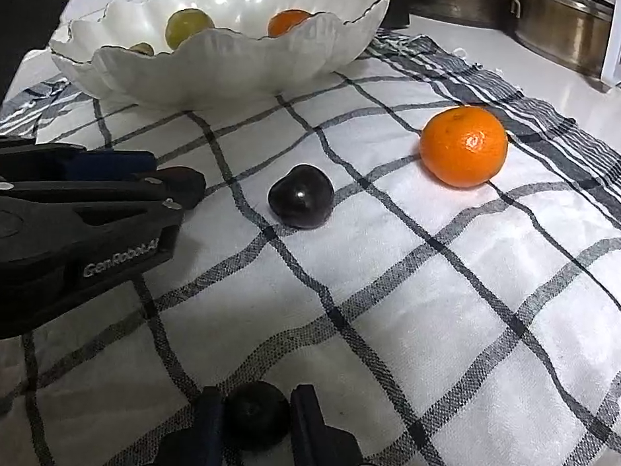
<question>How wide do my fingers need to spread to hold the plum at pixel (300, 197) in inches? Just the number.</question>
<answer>1.1</answer>
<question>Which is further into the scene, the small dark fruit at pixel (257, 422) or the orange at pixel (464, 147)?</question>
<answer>orange</answer>
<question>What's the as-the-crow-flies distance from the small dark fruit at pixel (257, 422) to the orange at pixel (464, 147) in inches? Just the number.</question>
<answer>6.0</answer>
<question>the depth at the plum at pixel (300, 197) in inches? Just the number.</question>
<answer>6.6</answer>
